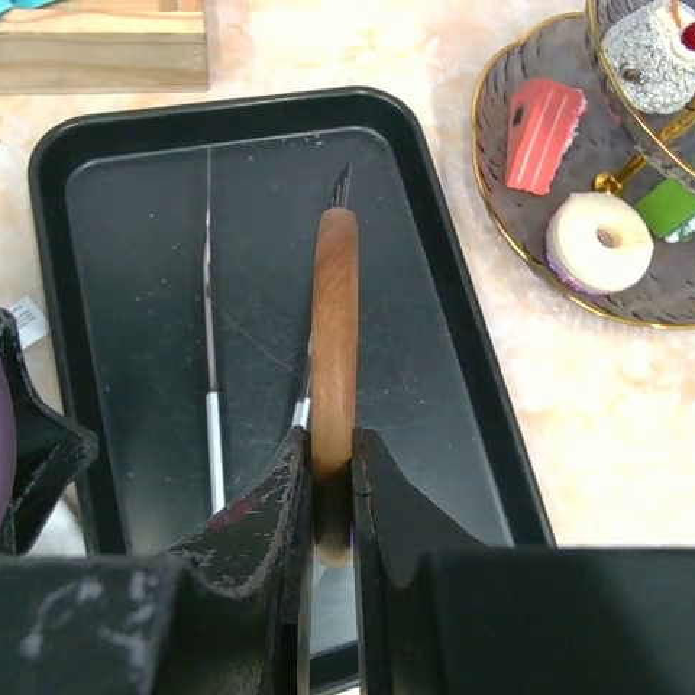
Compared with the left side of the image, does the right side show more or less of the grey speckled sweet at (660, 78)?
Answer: more
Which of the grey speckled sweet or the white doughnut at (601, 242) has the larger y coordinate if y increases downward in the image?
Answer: the white doughnut
